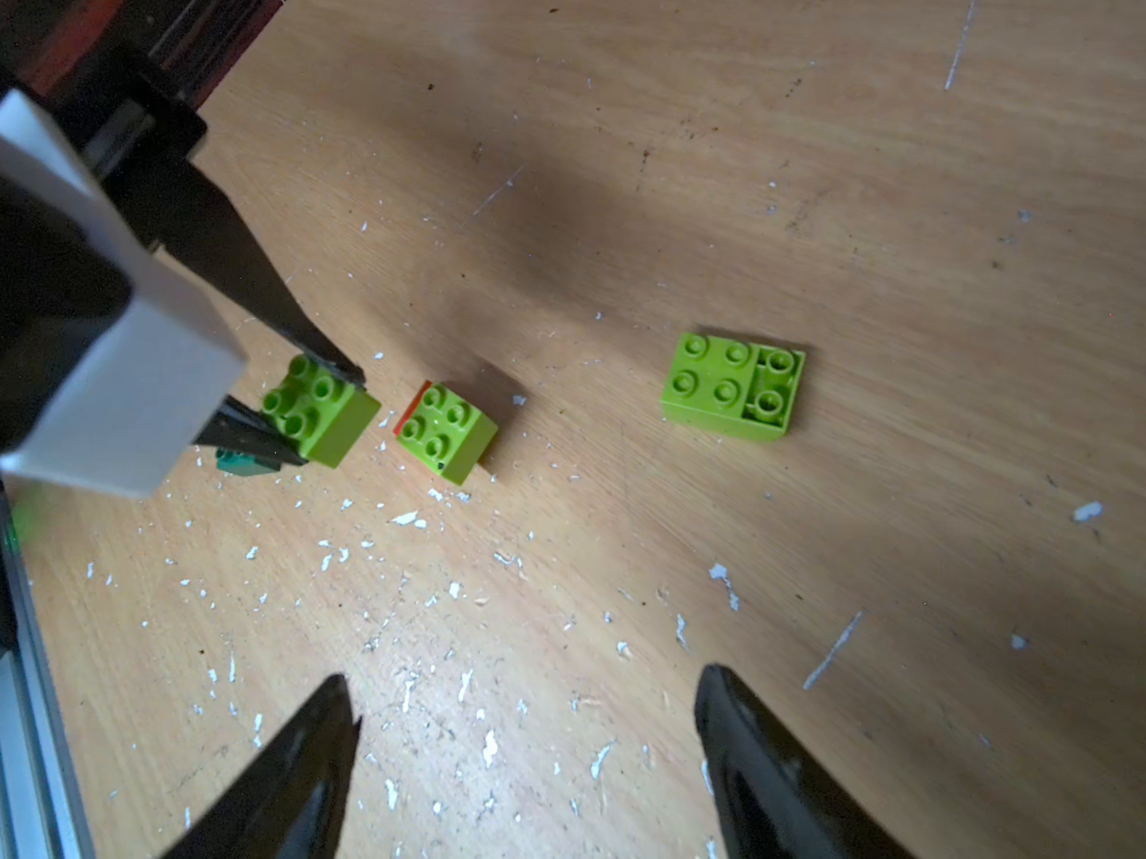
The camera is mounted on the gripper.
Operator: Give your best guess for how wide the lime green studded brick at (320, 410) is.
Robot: I'd estimate 3.4 cm.
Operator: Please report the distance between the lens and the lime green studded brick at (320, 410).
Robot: Close to 18.2 cm.
